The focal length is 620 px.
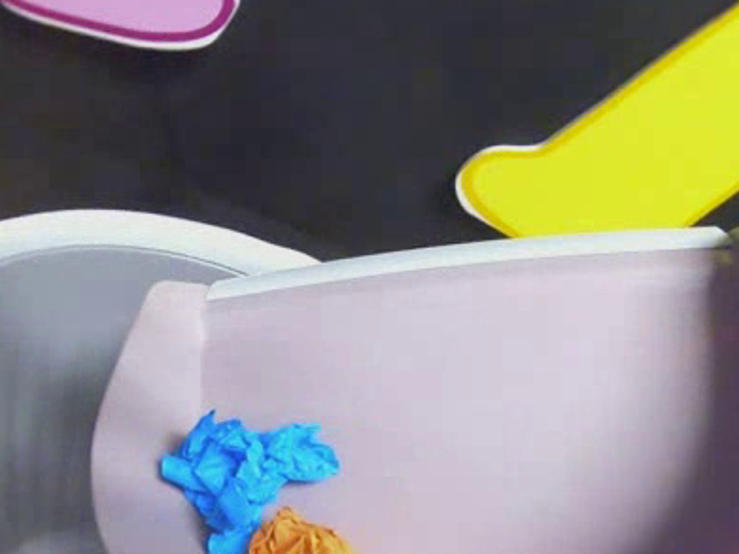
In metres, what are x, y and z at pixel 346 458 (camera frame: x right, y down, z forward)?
(-0.007, 0.054, 0.154)

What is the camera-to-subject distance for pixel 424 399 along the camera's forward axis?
157 mm

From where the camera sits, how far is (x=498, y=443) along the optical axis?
145mm

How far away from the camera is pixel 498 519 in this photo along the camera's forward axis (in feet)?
0.44

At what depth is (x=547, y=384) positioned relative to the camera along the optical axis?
15.0cm

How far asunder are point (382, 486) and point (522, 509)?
0.04 m

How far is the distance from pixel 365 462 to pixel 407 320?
0.05m

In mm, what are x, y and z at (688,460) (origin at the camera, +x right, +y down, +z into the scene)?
(80, 49, 129)

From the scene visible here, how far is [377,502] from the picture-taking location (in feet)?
0.48

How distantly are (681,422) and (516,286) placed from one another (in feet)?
0.20

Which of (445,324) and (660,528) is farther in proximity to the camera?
(445,324)

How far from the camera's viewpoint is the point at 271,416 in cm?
16.7

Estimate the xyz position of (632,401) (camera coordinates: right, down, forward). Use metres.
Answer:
(0.067, 0.035, 0.142)

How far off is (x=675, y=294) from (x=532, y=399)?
0.178 ft

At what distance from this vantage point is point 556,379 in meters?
0.15

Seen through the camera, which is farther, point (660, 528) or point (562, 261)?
point (562, 261)

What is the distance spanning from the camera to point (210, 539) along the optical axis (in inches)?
5.58

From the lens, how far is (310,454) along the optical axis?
156mm

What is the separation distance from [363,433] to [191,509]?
0.178ft

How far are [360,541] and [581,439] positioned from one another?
0.07 m
